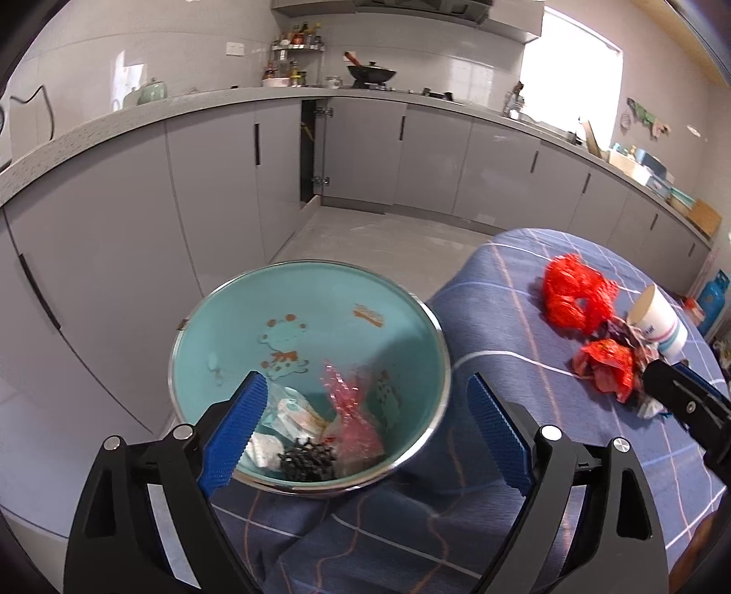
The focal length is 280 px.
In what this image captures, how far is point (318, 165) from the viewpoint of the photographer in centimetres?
159.1

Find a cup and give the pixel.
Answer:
[658, 320]

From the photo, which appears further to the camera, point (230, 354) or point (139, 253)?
point (139, 253)

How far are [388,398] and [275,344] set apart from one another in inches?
5.87

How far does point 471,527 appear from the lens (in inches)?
4.25

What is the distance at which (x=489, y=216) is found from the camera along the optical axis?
1623 mm

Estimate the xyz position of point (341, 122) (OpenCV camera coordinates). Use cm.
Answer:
(-14.1, -102.5, 138.9)

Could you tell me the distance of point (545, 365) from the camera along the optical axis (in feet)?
0.59

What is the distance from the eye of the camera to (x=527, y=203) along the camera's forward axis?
4.928ft

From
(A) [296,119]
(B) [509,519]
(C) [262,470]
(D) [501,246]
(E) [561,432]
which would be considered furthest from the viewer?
(A) [296,119]

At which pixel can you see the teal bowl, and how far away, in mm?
[238, 311], 268 mm

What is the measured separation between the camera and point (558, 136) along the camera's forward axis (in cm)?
154.7

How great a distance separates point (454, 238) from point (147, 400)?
5.518 feet

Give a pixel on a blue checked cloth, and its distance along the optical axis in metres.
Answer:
[502, 329], 0.203 metres

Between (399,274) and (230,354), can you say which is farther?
(399,274)

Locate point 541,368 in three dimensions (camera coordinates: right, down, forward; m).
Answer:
(0.130, 0.051, 0.177)

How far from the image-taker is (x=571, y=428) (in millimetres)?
138

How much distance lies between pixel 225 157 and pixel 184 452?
81.4cm

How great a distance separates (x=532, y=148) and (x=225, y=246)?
1651 millimetres

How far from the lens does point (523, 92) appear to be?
142.3 cm
